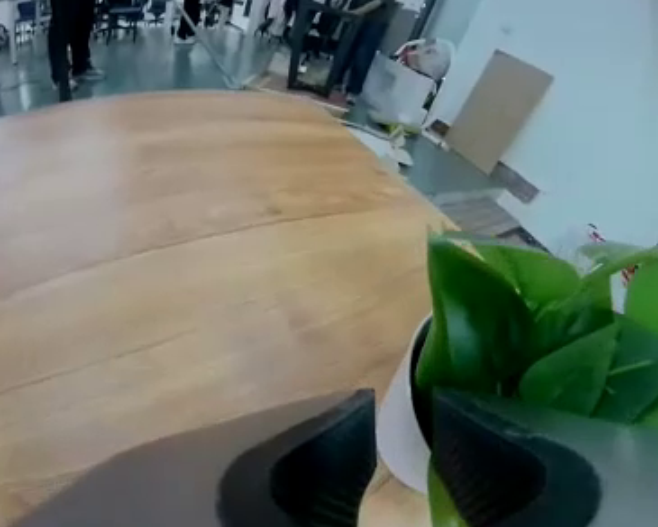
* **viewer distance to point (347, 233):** 0.332 m
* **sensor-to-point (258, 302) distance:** 0.243 m
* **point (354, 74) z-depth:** 2.323 m
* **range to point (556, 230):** 1.767 m
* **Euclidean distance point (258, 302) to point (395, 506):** 0.188 m
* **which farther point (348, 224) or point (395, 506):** Point (348, 224)
